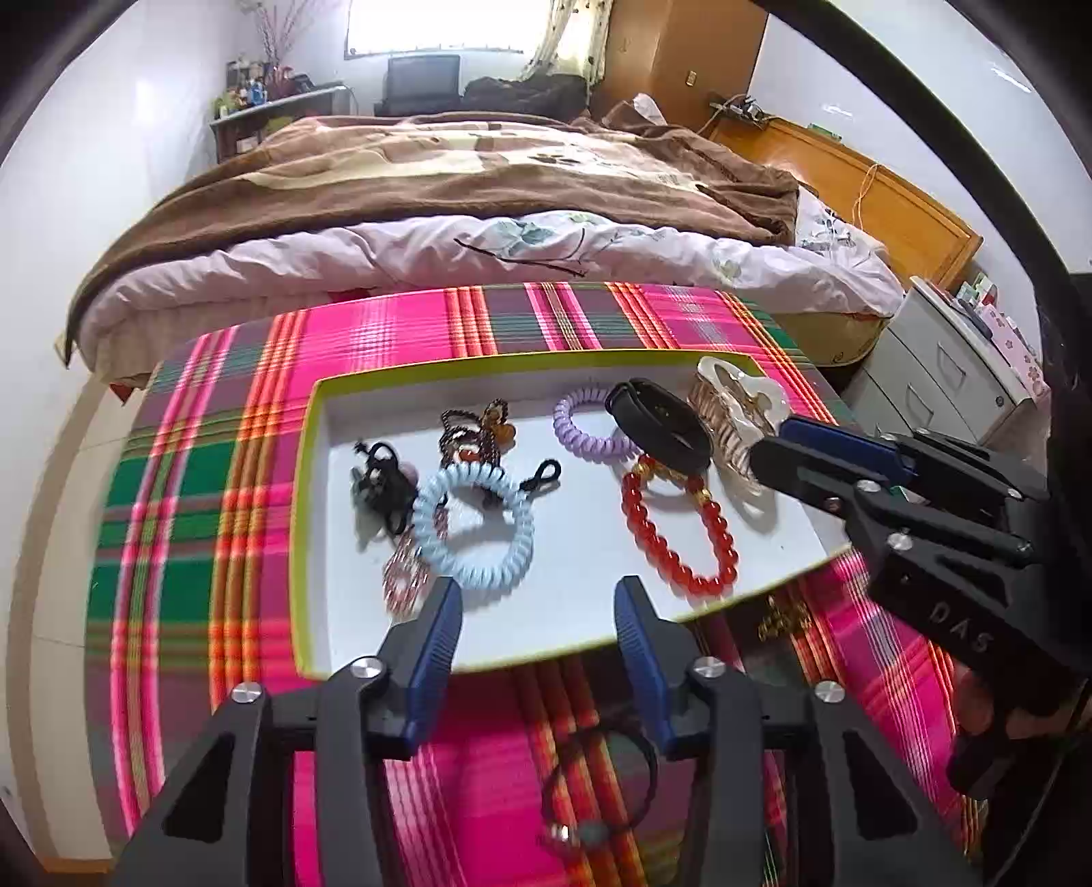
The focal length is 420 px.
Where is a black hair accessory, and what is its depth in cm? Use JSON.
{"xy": [657, 420], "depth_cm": 20.3}
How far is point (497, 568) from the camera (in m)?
0.175
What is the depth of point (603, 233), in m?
0.546
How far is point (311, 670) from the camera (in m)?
0.122
